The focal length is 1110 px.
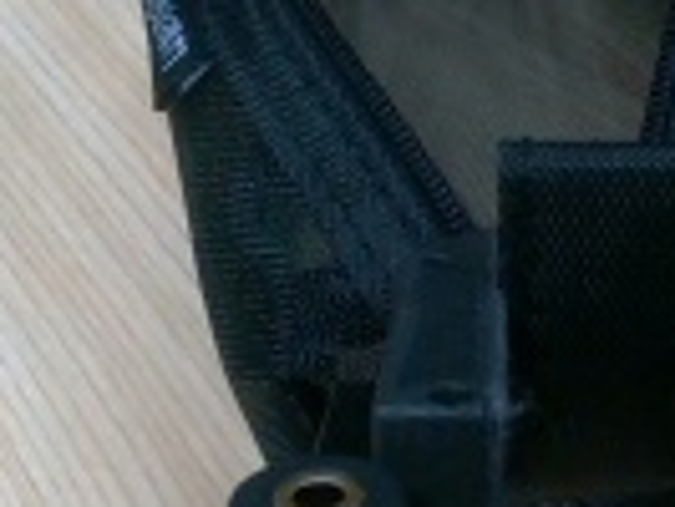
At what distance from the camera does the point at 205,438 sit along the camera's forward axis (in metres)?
0.174

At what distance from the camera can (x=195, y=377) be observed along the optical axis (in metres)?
0.182

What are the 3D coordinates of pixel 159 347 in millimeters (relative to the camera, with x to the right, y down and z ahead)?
(-28, 16, 187)

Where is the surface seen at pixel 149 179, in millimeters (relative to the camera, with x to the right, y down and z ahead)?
(-34, -14, 214)

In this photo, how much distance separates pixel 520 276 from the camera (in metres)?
0.085

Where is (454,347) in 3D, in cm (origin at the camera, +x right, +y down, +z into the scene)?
(0.9, 0.7, 8.0)

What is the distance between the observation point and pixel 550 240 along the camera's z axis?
0.273 ft

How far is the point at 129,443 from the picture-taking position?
17.5 centimetres

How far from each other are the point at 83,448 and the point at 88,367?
0.051 ft

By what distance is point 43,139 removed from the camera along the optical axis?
22.5 cm

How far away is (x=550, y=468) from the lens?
0.299 ft

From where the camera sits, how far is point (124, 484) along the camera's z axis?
0.558 feet

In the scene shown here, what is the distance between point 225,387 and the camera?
18.0 centimetres
